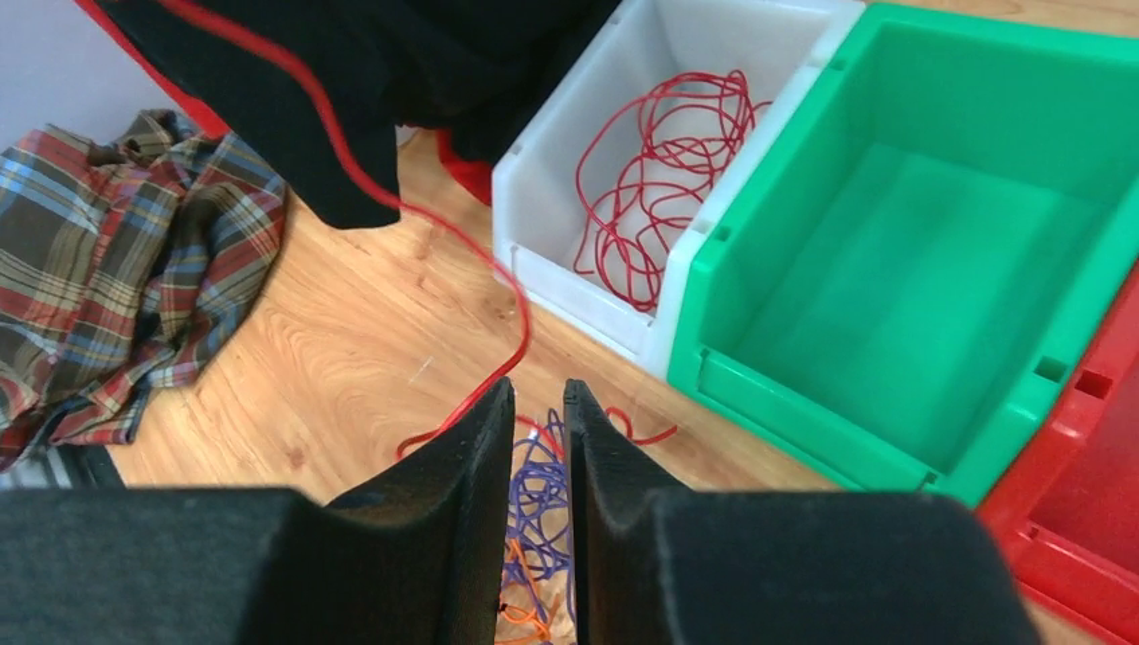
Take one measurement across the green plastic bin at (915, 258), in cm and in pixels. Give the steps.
Real size ≈ 12.1 cm
Edges: (777, 139), (1097, 324)
Size in pixels = √((1097 − 777)² + (324 − 139)²) = 370 px
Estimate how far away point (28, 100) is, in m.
0.494
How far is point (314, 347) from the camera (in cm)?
41.2
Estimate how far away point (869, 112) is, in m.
0.273
